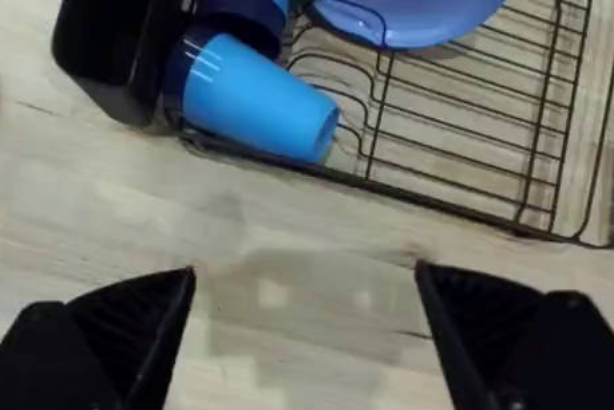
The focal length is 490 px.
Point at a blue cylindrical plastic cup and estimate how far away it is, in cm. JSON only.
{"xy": [234, 94], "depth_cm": 35.4}
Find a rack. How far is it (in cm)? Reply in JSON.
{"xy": [475, 135], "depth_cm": 48.3}
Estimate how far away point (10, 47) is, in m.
0.429
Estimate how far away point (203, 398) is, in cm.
42.8
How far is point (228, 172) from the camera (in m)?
0.446
